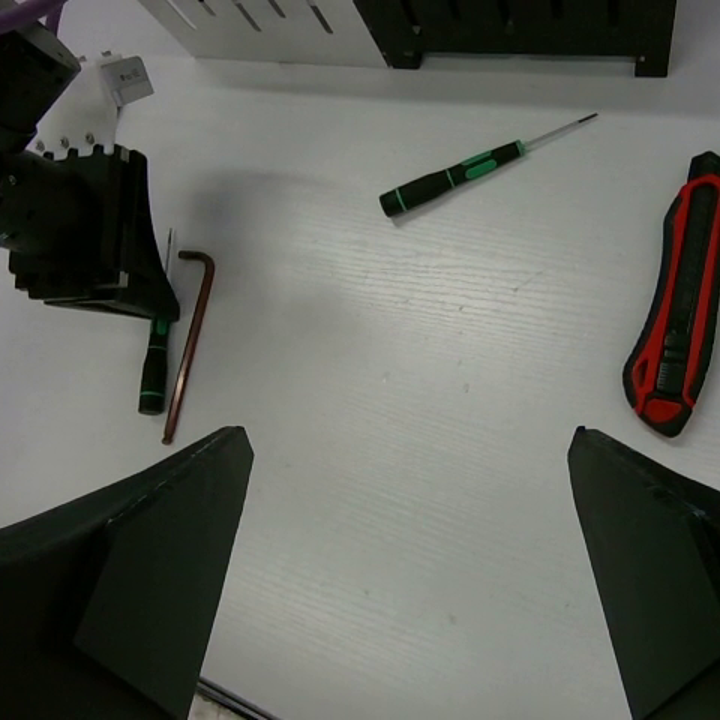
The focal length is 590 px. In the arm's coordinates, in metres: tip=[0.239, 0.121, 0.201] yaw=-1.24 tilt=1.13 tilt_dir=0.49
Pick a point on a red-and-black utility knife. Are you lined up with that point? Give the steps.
Red-and-black utility knife: pixel (666, 368)
Spot straight below the gripper: (523, 478)
Offset right in the picture ~ 0.079 m
Offset up in the picture ~ 0.053 m
Picture right, in the arm's axes = (cos(yaw), sin(yaw)) = (cos(-1.24), sin(-1.24)) = (0.325, -0.946)
Picture up, in the arm's axes = (-sin(yaw), cos(yaw)) = (0.946, 0.325)
Move = offset right * picture right + offset up * picture up = 0.079 * (0.325, -0.946) + 0.053 * (0.946, 0.325) = (0.076, -0.058) m
New position = tip + move = (0.239, 0.121) + (0.076, -0.058) = (0.315, 0.063) m
Distance to move = sqrt(0.076**2 + (-0.058)**2) = 0.096 m
Lined up (within 0.02 m)? 0.096 >= 0.02, so no
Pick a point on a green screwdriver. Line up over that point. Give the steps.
Green screwdriver: pixel (432, 186)
Spot straight below the gripper: (523, 478)
Offset right in the picture ~ -0.048 m
Offset up in the picture ~ 0.184 m
Picture right, in the arm's axes = (cos(yaw), sin(yaw)) = (cos(-1.24), sin(-1.24)) = (0.325, -0.946)
Picture up, in the arm's axes = (-sin(yaw), cos(yaw)) = (0.946, 0.325)
Move = offset right * picture right + offset up * picture up = -0.048 * (0.325, -0.946) + 0.184 * (0.946, 0.325) = (0.158, 0.105) m
New position = tip + move = (0.239, 0.121) + (0.158, 0.105) = (0.397, 0.226) m
Distance to move = sqrt(0.158**2 + 0.105**2) = 0.190 m
Lined up already (within 0.02 m)? 0.190 >= 0.02, so no
